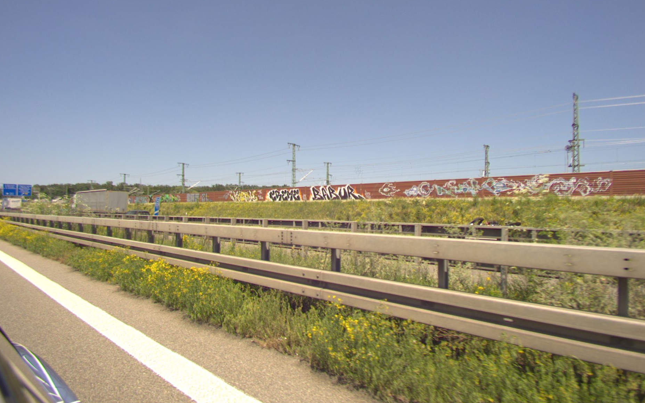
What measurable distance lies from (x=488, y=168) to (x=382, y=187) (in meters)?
33.1

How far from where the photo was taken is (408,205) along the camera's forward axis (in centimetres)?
3793

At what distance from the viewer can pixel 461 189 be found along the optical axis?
3652 cm

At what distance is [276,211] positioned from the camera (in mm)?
49879

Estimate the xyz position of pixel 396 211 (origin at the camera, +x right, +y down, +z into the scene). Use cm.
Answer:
(786, 109, 3705)

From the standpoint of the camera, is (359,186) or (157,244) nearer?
(157,244)

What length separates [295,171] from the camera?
6657cm

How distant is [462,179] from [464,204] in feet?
12.9

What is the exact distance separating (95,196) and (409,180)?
41.1m

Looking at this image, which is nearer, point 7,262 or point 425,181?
point 7,262

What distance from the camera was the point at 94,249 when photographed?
10134 millimetres

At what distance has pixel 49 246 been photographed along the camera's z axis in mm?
10544

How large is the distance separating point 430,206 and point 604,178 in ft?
47.4

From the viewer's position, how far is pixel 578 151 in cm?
3745

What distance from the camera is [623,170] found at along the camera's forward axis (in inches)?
1108

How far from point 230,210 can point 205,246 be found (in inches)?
1977

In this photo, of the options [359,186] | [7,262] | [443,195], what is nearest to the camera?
[7,262]

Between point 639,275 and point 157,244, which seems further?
point 157,244

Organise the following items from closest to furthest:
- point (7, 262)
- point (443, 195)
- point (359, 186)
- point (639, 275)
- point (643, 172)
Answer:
1. point (639, 275)
2. point (7, 262)
3. point (643, 172)
4. point (443, 195)
5. point (359, 186)

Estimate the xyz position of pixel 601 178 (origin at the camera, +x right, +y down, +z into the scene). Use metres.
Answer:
(23.26, -1.88, 29.04)

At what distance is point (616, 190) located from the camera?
93.2 ft

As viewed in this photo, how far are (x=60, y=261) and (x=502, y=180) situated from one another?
35125 millimetres

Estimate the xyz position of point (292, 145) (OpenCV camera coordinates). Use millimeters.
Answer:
(-5691, -10464, 66645)
